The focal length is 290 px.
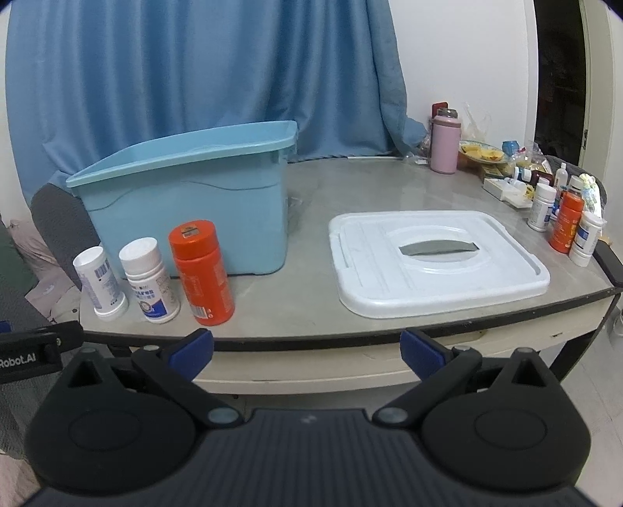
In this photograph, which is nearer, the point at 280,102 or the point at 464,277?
the point at 464,277

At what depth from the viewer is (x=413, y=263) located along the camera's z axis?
365mm

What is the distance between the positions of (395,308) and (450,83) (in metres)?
0.943

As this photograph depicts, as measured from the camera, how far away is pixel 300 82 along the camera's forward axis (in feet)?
2.470

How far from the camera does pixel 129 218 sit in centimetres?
31.0

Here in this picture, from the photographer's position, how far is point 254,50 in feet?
2.155

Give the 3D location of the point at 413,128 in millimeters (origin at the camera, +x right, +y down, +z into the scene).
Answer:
(332, -437, 820)

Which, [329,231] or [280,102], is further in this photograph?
[280,102]

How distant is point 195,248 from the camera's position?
25.0 cm

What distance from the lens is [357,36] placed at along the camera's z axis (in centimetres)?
65.9

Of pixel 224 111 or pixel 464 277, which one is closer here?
pixel 464 277

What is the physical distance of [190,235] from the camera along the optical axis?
0.254 meters

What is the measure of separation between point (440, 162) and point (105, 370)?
0.861 metres

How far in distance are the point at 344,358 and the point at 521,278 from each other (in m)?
0.269

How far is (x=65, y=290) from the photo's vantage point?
2.835 ft

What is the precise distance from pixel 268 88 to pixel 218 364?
29.74 inches

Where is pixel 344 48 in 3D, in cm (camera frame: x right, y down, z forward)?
(10.6, -66.7, 71.1)
